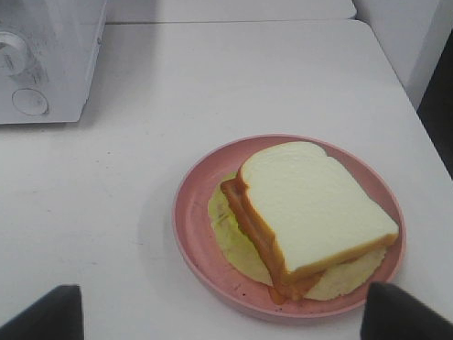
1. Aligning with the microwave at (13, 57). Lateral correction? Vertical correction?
0.19 m to the left / 0.04 m up.
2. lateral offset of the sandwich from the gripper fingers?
0.07 m to the right.
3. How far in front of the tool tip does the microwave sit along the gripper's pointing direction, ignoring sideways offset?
Roughly 0.35 m.
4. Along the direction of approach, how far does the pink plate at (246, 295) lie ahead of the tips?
Roughly 0.23 m.
